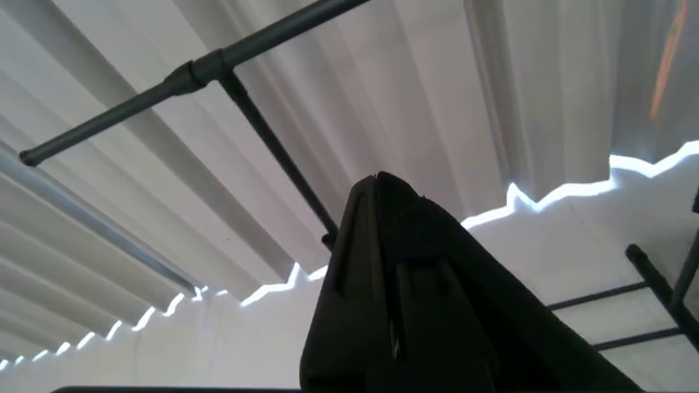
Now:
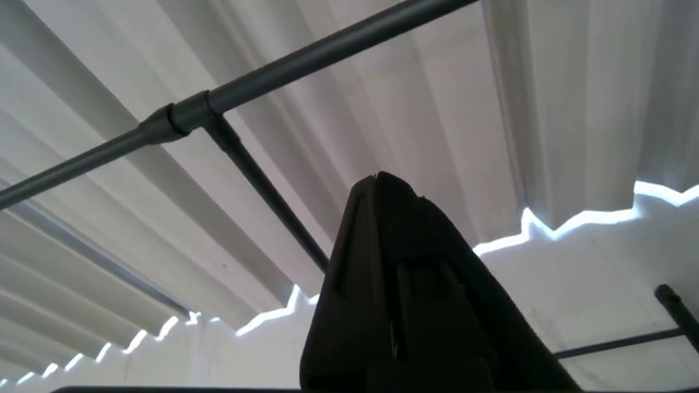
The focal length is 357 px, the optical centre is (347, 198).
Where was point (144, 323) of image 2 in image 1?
[153, 299]
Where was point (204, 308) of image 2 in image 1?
[210, 281]
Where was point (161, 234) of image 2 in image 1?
[169, 208]
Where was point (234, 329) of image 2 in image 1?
[239, 300]
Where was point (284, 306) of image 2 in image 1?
[285, 281]
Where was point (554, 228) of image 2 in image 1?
[536, 201]
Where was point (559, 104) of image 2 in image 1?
[535, 80]
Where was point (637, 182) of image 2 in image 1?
[612, 156]
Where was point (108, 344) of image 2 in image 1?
[119, 322]
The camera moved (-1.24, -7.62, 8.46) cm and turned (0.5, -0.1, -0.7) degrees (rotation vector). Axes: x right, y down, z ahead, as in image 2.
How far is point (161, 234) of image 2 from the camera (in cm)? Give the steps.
Same point in image 1: (169, 208)
Lens distortion: small
Without the rotation = (169, 208) rotated by (-0.5, 0.1, 0.7) degrees = (170, 209)
Parallax in y = 209 - 234 = -25 px
Pixels from centre = 209 - 198 = 11 px
Depth = (focal length * move down - pixels from centre * move ahead) / parallax = (357 * (-7.62) - 11 * 8.46) / (-25) = (-2720.34 - 93.06) / (-25) = -2813.4 / (-25) = 112.5 cm
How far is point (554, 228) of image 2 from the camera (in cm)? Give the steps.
Same point in image 1: (536, 201)
Lens distortion: small
Without the rotation = (536, 201) rotated by (-0.5, 0.1, 0.7) degrees = (537, 206)
Parallax in y = 206 - 228 = -22 px
Pixels from centre = 206 - 198 = 8 px
Depth = (focal length * move down - pixels from centre * move ahead) / parallax = (357 * (-7.62) - 8 * 8.46) / (-22) = (-2720.34 - 67.68) / (-22) = -2788.02 / (-22) = 126.7 cm
